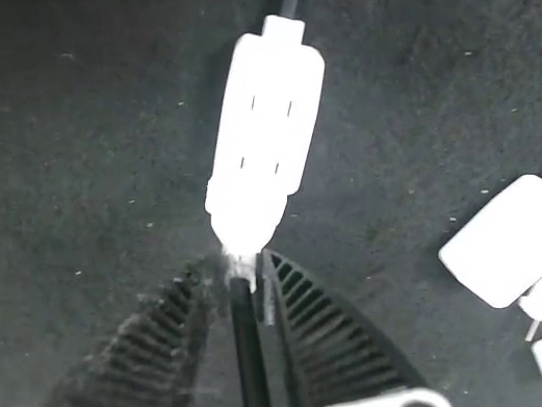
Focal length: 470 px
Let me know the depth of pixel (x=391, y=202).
19.2 cm
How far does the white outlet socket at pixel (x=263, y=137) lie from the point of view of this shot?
15.0 cm
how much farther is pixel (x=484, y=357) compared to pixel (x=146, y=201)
5.0 cm
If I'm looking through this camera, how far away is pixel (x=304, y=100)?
15.0 cm
